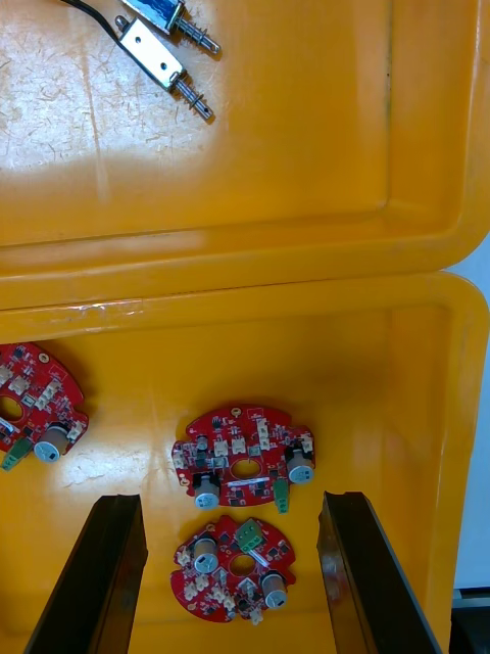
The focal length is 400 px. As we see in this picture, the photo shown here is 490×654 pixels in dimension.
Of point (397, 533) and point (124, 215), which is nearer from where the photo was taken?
point (124, 215)

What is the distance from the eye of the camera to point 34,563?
0.984 ft

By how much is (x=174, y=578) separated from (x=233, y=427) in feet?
0.456

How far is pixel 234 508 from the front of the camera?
28.5 cm

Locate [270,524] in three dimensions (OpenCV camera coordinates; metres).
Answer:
(0.025, 0.151, 0.290)

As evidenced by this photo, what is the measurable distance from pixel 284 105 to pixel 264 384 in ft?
0.519

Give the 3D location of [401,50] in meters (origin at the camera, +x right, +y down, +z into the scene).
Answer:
(0.080, -0.128, 0.191)

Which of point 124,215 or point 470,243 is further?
point 124,215

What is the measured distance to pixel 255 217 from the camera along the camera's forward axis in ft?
0.724

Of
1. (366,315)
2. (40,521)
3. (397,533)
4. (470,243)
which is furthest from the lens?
(40,521)

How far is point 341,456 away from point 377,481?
35mm

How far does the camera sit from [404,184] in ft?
0.655

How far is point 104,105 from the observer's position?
203 millimetres

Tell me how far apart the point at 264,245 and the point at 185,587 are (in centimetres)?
26.5

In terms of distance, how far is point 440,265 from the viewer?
16.6 centimetres

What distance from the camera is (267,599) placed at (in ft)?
0.953

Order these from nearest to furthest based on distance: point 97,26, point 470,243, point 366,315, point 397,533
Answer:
1. point 470,243
2. point 97,26
3. point 366,315
4. point 397,533

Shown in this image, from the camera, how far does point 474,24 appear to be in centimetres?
14.1

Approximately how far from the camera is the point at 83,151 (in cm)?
21.0

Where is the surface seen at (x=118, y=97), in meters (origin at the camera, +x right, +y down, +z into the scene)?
(-0.059, -0.111, 0.202)

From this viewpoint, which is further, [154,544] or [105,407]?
[154,544]

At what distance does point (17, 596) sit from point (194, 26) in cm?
40.6

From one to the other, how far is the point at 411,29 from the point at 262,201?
0.102m
